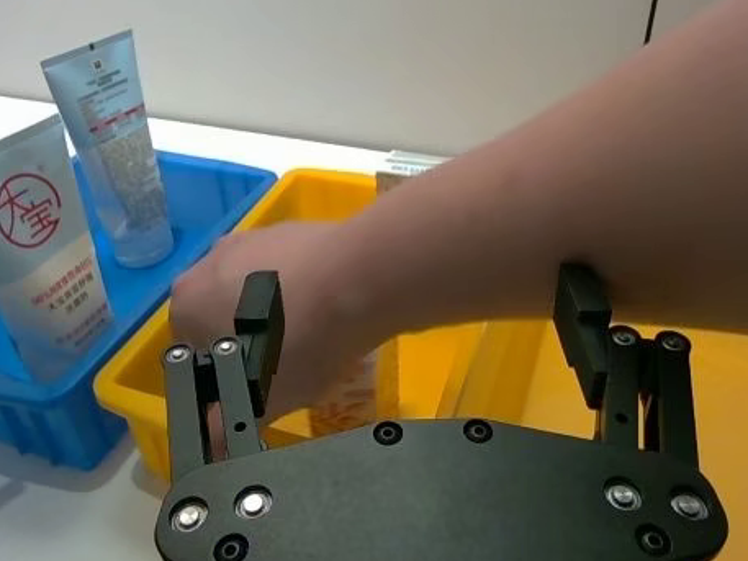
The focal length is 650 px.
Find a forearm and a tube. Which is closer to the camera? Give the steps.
Forearm: at (729, 177), depth ≈ 10.2 cm
Tube: at (92, 79), depth ≈ 38.8 cm
Comparison: 10.2 < 38.8
Closer: forearm
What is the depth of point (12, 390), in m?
0.292
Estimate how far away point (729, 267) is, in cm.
11.0
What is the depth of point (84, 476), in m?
0.321
